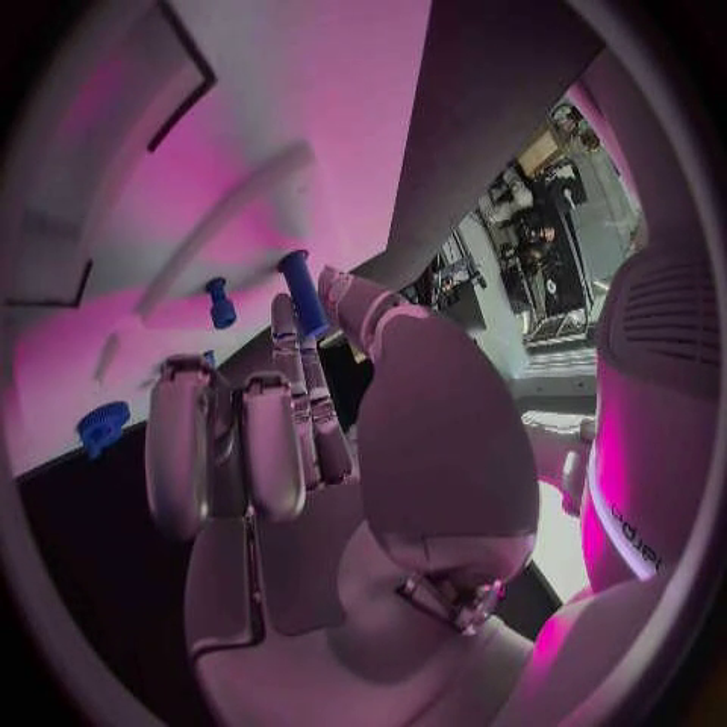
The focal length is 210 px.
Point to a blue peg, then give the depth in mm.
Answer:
(302, 293), 116 mm

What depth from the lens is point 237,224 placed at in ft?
0.24

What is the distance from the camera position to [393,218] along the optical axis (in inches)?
6.58

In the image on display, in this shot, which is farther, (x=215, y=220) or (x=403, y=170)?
(x=403, y=170)

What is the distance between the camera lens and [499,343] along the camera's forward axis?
2.62 metres

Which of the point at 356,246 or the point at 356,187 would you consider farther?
the point at 356,246

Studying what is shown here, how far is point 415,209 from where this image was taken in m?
0.17

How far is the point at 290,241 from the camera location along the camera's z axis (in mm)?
108

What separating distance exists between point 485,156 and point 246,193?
19.0 centimetres

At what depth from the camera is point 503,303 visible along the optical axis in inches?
99.53

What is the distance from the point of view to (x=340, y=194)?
0.329 ft

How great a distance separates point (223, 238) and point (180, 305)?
1.81 inches

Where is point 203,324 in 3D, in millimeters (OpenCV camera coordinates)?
(-112, -22, 122)

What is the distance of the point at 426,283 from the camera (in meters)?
0.63

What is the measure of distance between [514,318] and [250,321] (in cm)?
347.2

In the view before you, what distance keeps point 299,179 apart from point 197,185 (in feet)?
0.14

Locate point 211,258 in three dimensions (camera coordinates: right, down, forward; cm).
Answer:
(-6.9, -4.0, 7.7)

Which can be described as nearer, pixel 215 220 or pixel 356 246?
pixel 215 220
